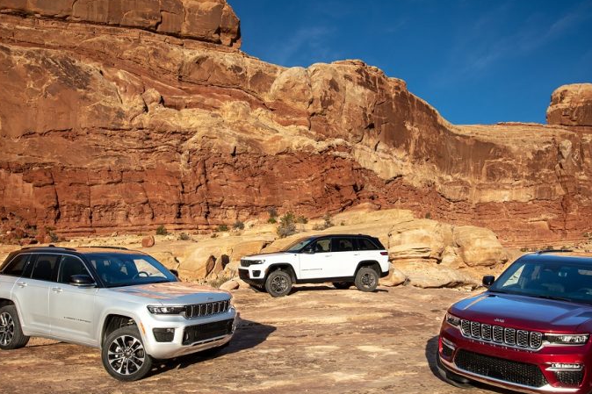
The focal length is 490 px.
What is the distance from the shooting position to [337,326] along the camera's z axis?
35.1ft

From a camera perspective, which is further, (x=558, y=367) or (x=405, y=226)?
(x=405, y=226)

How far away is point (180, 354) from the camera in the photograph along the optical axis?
679cm

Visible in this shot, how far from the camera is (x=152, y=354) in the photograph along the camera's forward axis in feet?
21.5

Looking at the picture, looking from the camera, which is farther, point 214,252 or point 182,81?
point 182,81

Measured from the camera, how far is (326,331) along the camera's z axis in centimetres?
1023

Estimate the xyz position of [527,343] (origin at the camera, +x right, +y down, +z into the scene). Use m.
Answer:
(2.55, 1.61, 5.21)

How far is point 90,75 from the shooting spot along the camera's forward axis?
118 feet

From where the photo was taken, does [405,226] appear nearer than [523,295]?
No

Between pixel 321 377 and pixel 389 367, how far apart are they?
1.19 meters

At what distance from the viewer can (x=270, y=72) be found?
43834 mm

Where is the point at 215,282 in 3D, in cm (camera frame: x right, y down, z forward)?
(-323, 345, 1967)

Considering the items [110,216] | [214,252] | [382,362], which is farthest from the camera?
[110,216]

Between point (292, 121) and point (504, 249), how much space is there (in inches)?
851

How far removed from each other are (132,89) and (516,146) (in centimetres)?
4292

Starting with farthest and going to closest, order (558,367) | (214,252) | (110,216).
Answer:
(110,216), (214,252), (558,367)

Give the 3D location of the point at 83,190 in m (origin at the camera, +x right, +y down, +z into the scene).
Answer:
(-14.46, -0.39, 33.90)

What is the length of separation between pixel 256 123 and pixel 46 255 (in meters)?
32.7

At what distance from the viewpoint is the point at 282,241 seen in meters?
25.2

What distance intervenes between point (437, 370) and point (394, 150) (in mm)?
43312

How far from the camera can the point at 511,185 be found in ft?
182

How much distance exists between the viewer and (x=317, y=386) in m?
6.56

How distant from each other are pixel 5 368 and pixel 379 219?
30.0 m
